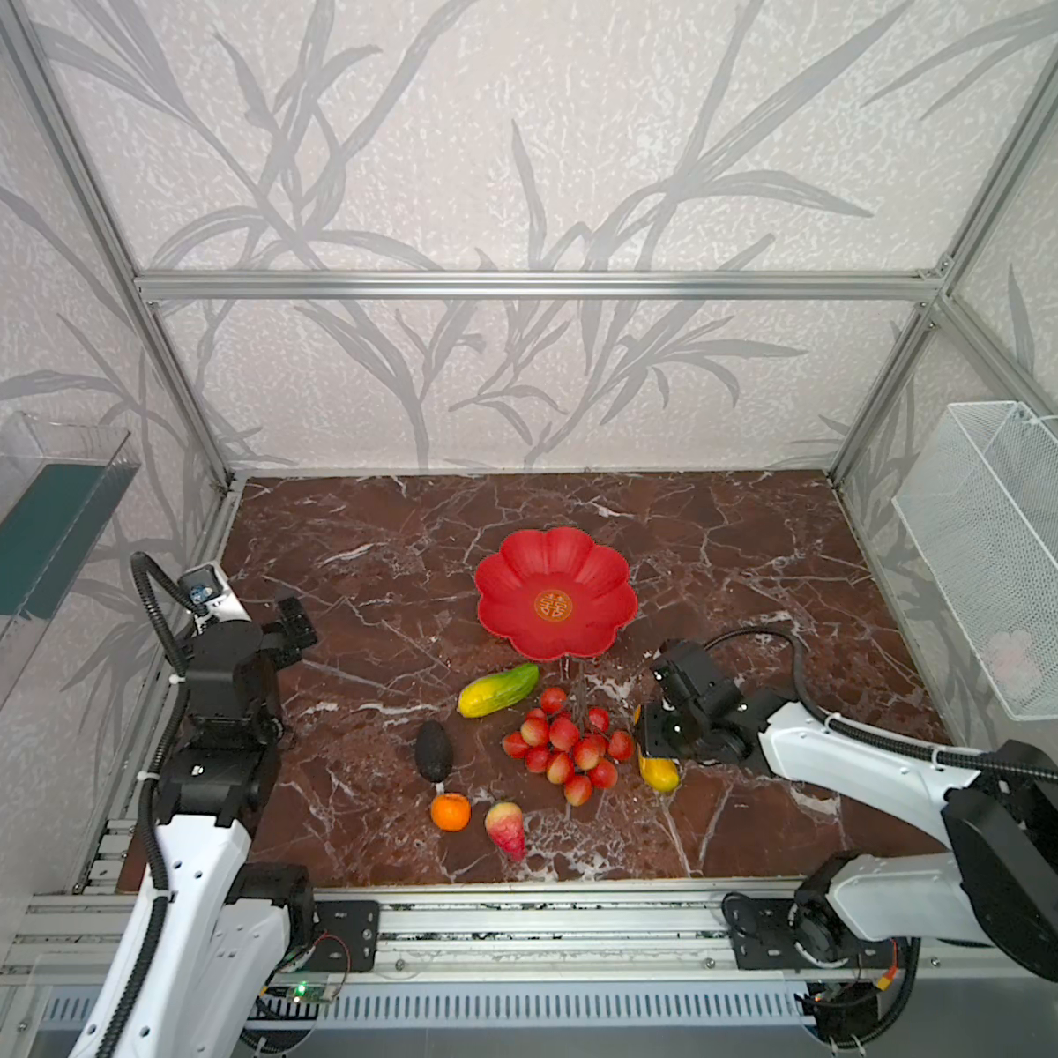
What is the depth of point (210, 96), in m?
0.790
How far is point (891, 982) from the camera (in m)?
0.719
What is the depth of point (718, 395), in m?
1.156
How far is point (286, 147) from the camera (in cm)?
83.6
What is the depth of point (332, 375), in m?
1.110
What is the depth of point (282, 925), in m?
0.636
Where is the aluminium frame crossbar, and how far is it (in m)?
(864, 285), 0.970 m
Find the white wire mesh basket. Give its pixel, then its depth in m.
(1035, 619), 0.802 m
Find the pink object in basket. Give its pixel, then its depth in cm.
(1009, 660), 76.0 cm
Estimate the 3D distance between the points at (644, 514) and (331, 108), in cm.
77.5
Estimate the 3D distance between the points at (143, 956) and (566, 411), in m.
0.963
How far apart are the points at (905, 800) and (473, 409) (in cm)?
87.1
